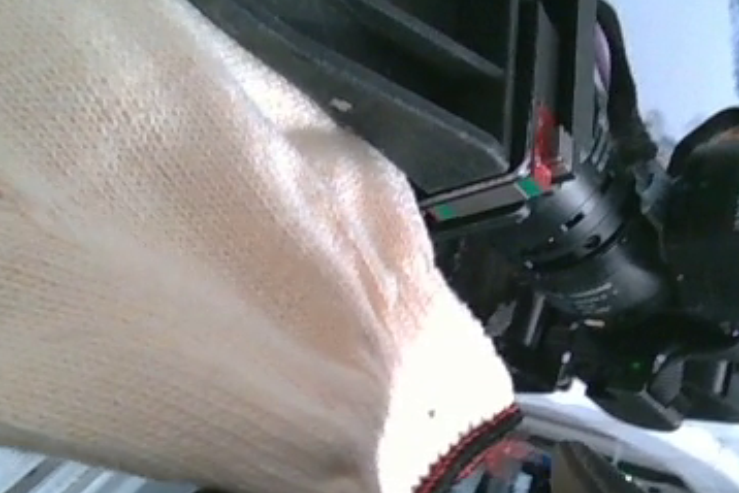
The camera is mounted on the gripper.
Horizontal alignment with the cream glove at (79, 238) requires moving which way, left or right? left
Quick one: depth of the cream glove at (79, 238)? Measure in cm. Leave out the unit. 10.6
